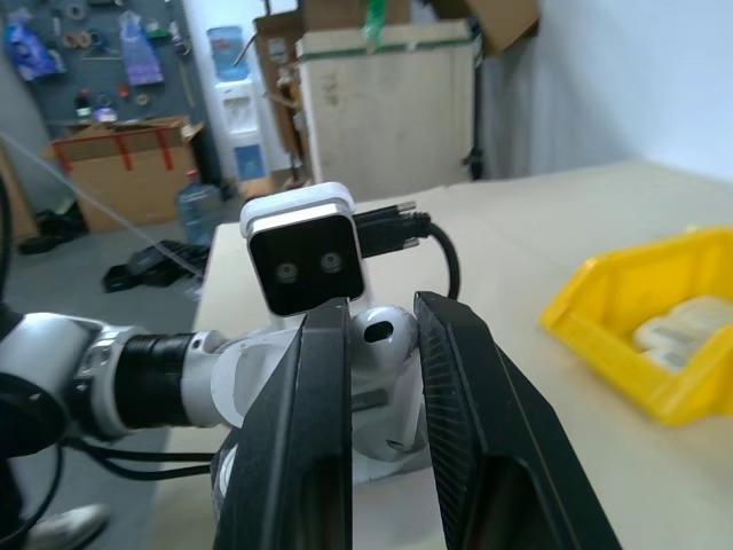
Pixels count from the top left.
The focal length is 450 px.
(1) Find the real distance, not the image one, between the earbud near (x=384, y=335) and the spot at pixel (x=683, y=418). A rough figure will do.
Solution: Close to 28 cm.
(2) What's the range from the camera to the earbud near (x=384, y=335)? A rough figure will do.
Solution: Around 10 cm.
(3) how far apart the spot at pixel (x=379, y=361) and the spot at pixel (x=423, y=68)
A rough figure will do.
Solution: Looks like 103 cm.
